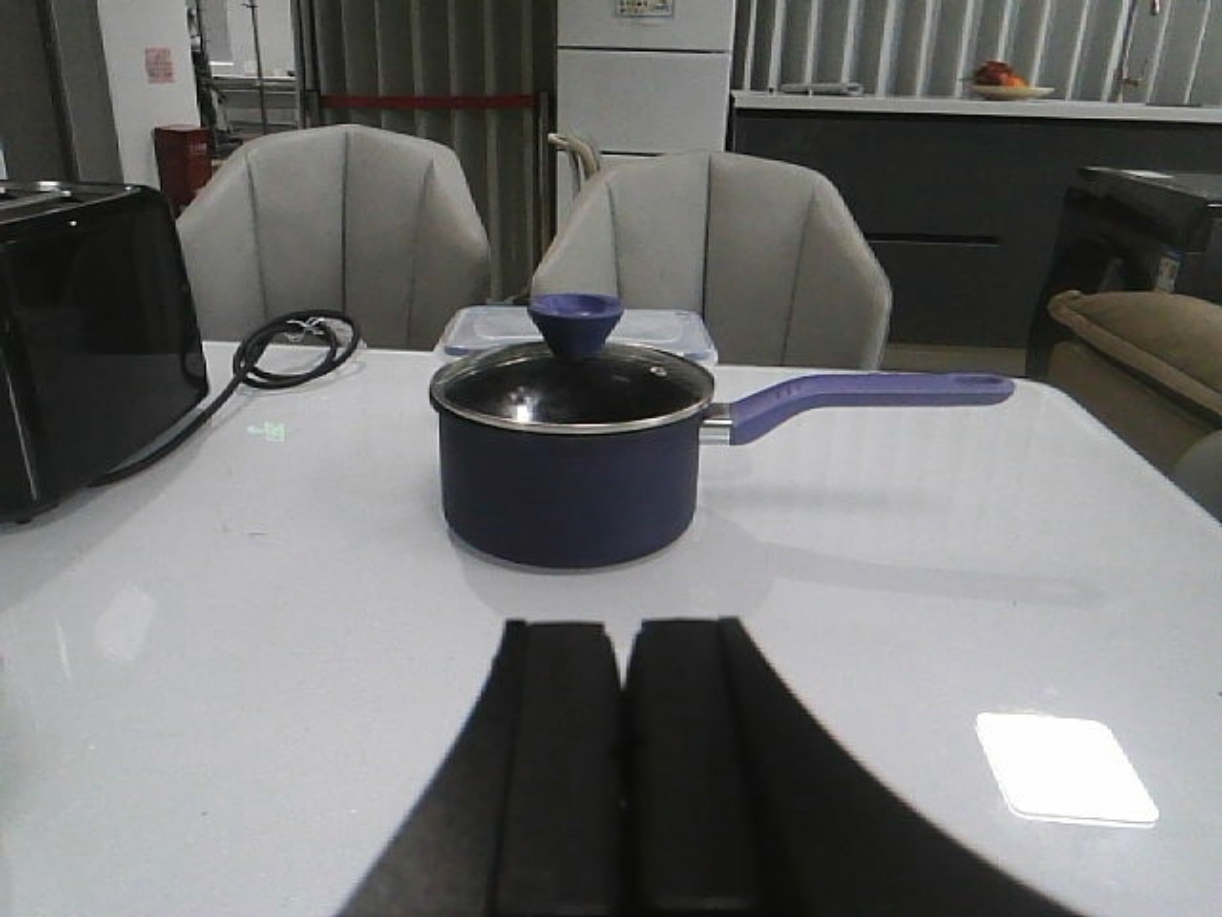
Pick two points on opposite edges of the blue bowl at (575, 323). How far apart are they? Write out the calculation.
Real size ≈ 4.5 cm
Opposite edges: (537, 325), (613, 325)
Apparent size = 613 - 537 = 76 px
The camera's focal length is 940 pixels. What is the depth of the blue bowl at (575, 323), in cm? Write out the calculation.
Depth = focal length × real size / apparent size = 940 × 4.5 / 76 = 55.7 cm
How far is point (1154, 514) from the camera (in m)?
0.637
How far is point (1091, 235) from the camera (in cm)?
193.2
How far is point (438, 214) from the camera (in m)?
1.464
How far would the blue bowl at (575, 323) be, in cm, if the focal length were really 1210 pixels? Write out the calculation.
Depth = focal length × real size / apparent size = 1210 × 4.5 / 76 = 71.6 cm
